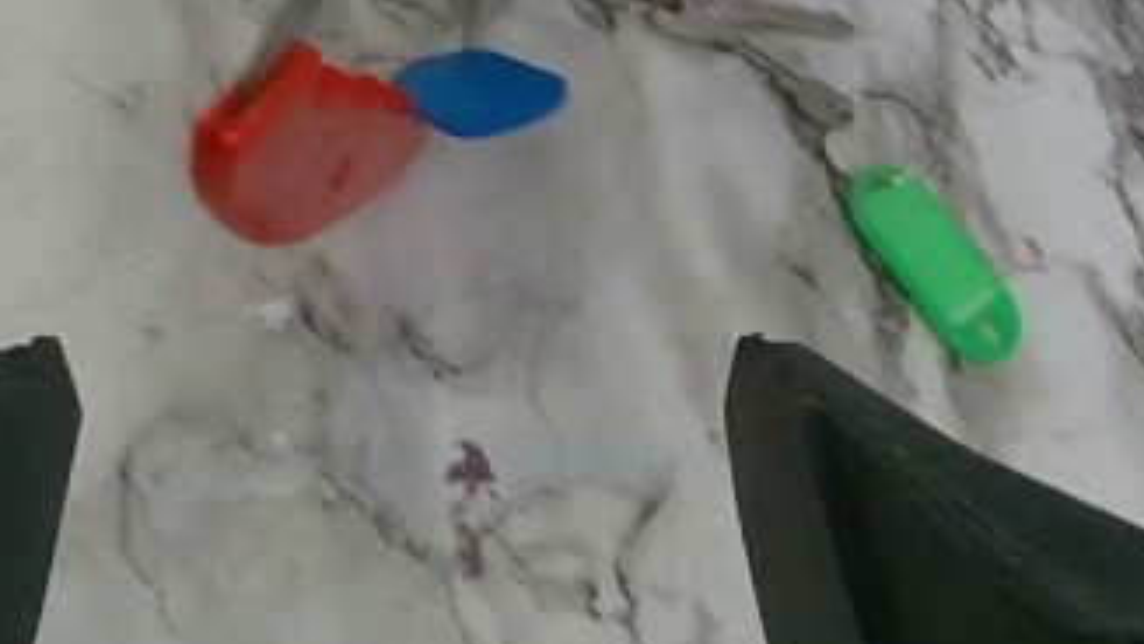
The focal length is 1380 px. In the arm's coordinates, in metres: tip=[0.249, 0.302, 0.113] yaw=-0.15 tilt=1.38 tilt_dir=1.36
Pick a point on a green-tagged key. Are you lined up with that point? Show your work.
Green-tagged key: pixel (897, 208)
Spot straight below the gripper: (262, 593)
Gap right in the picture: about 0.129 m
Gap up in the picture: about 0.083 m
Picture right, in the arm's axes = (cos(yaw), sin(yaw)) = (cos(-0.15), sin(-0.15)) = (0.989, -0.149)
Picture up, in the arm's axes = (-sin(yaw), cos(yaw)) = (0.149, 0.989)
Move = gap right * picture right + gap up * picture up = 0.129 * (0.989, -0.149) + 0.083 * (0.149, 0.989) = (0.140, 0.063) m
New position = tip + move = (0.249, 0.302) + (0.140, 0.063) = (0.389, 0.365) m
Distance to move = sqrt(0.140^2 + 0.063^2) = 0.154 m
Lined up (within 0.02 m)? 0.154 >= 0.02, so no
